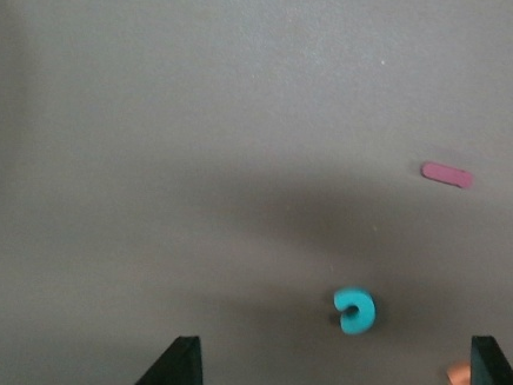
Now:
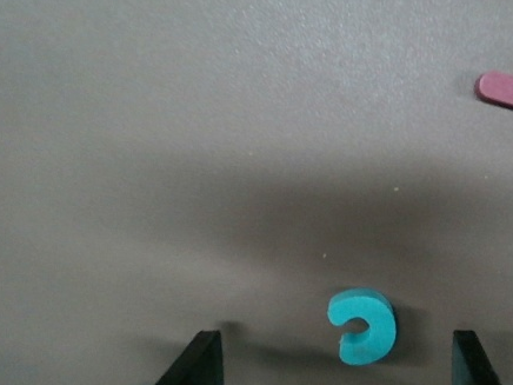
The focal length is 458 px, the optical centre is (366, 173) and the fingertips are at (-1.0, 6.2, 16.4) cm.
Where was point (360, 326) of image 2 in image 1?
[354, 310]
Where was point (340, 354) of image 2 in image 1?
[341, 327]
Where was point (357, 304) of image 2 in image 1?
[352, 297]
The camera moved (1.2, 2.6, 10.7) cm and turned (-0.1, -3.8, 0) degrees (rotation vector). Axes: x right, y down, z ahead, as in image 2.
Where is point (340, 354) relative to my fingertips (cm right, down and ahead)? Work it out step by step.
Same point in image 1: (341, 327)
Lens distortion: small
With the camera's turn undone = (341, 327) rotated by (0.1, 3.8, 0) degrees = (371, 326)
Parallax in x = 371 - 340 = 31 px
Pixels from centre = 371 - 366 = 5 px
Depth = (focal length × move right - pixels from centre × move ahead) / parallax = (458 × 1.2 - 5 × 10.7) / 31 = (549.6 - 53.5) / 31 = 496.1 / 31 = 16.0 cm
Right of the camera = (x - centre x) × depth / focal length = (340 - 366) × 16.0 / 458 = -0.9 cm
Down from the camera = (y - centre y) × depth / focal length = (354 - 173) × 16.0 / 458 = 6.3 cm
From the fingertips = (right, down, depth) - fingertips = (-0.9, 6.3, 16.0) - (-1.0, 6.2, 16.4) = (0.1, 0.1, -0.4) cm
Would the fingertips close on that exact spot? yes
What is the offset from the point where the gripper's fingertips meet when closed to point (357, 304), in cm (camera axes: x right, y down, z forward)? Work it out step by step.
Same point in image 1: (352, 297)
Lens distortion: small
With the camera's turn undone = (352, 297) rotated by (0.1, 3.8, 0) degrees = (382, 296)
Parallax in x = 382 - 357 = 25 px
Pixels from centre = 382 - 366 = 16 px
Depth = (focal length × move right - pixels from centre × move ahead) / parallax = (458 × 1.2 - 16 × 10.7) / 25 = (549.6 - 171.2) / 25 = 378.4 / 25 = 15.1 cm
Right of the camera = (x - centre x) × depth / focal length = (357 - 366) × 15.1 / 458 = -0.3 cm
Down from the camera = (y - centre y) × depth / focal length = (304 - 173) × 15.1 / 458 = 4.3 cm
From the fingertips = (right, down, depth) - fingertips = (-0.3, 4.3, 15.1) - (-1.0, 6.2, 16.4) = (0.7, -1.9, -1.3) cm
Would the fingertips close on that exact spot? no
